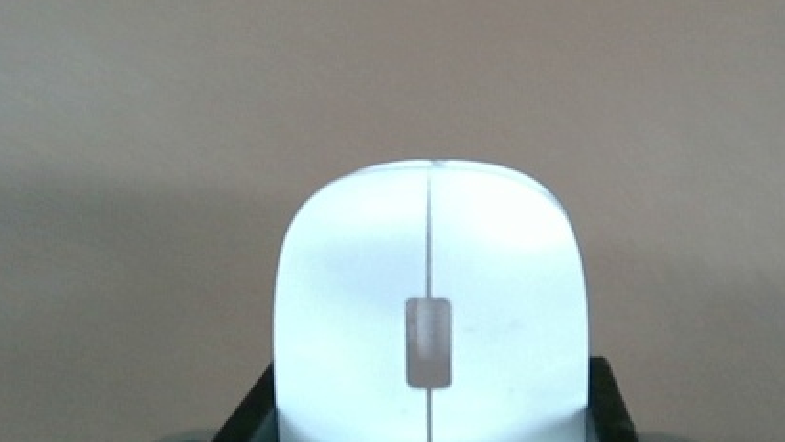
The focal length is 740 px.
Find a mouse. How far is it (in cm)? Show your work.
Position in the image: (431, 303)
Edge pixels: (274, 377), (586, 373)
Span in pixels = √((586 - 274)² + (377 - 373)²) = 312 px
True span ≈ 5.6 cm
Depth = focal length · true span / span in pixels = 740 · 5.6 / 312 = 13.3 cm
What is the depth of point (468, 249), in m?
0.13
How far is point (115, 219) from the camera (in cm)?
31.7
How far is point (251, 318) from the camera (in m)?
0.32
